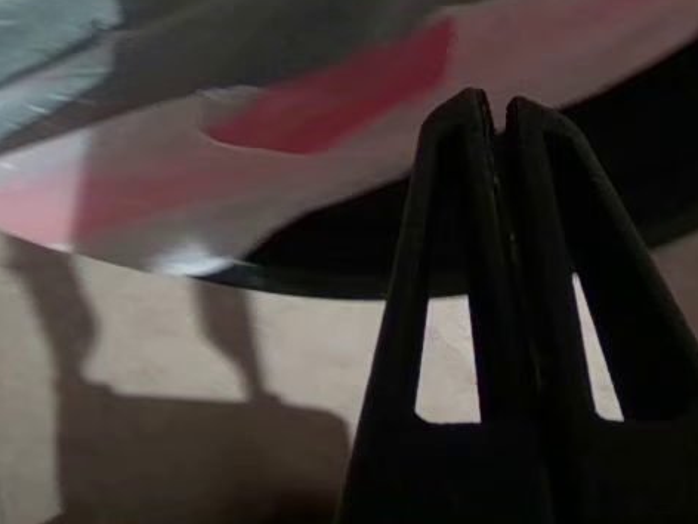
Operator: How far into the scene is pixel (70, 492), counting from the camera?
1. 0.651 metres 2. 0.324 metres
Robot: 1. 0.651 metres
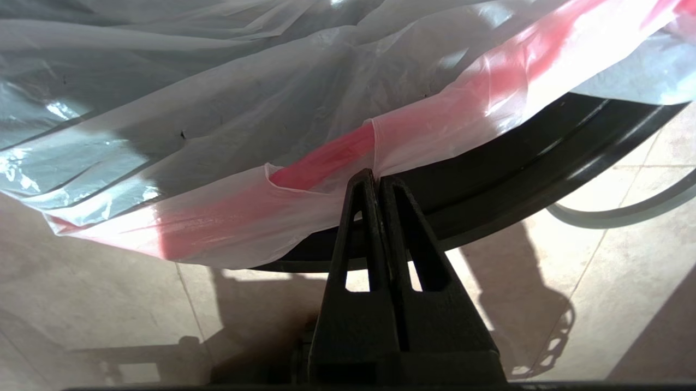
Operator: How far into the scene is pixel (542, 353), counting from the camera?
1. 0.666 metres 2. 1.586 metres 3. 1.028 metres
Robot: 1. 0.666 metres
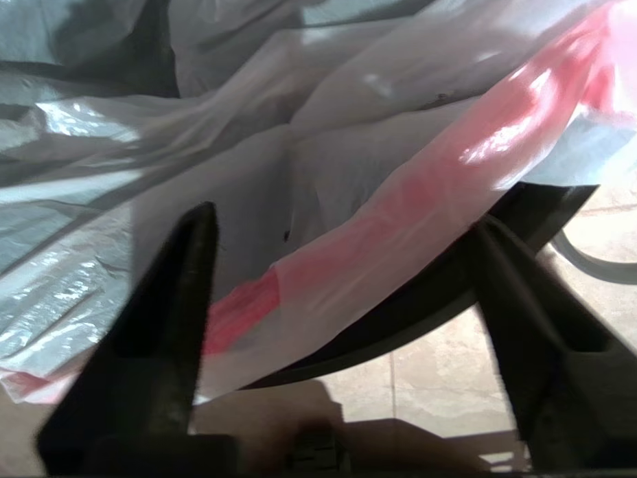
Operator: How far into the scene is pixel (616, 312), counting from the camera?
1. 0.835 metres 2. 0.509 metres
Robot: 2. 0.509 metres
